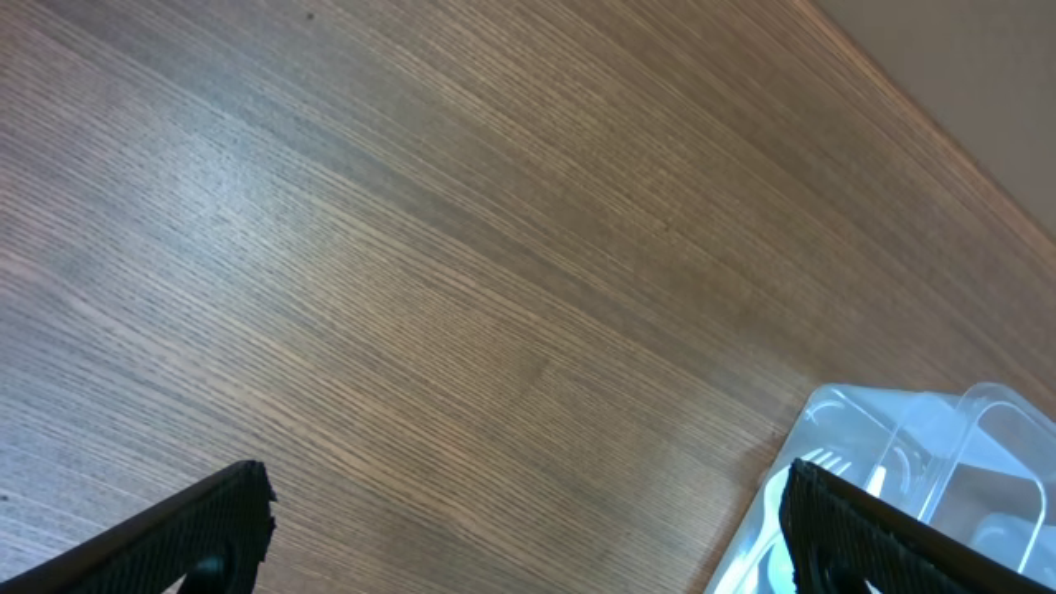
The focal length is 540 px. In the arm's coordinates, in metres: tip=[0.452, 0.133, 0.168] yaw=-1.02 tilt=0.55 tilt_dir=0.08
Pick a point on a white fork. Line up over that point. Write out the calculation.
White fork: at (743, 568)
Spot straight below the gripper: (430, 374)
Gap right in the image ≈ 0.185 m
Gap up in the image ≈ -0.118 m
Image right, in the arm's axes = (cos(yaw), sin(yaw)) = (cos(-1.02), sin(-1.02)) = (0.523, -0.852)
Image up, in the arm's axes = (-sin(yaw), cos(yaw)) = (0.852, 0.523)
Move = gap right × image right + gap up × image up = 0.185 × (0.523, -0.852) + (-0.118) × (0.852, 0.523) = (-0.004, -0.219) m
New position = tip + move = (0.452, 0.133) + (-0.004, -0.219) = (0.448, -0.086) m
Length of the move = √((-0.004)² + (-0.219)²) = 0.219 m
Lined up to begin with (within 0.02 m)? 0.219 ≥ 0.02, so no
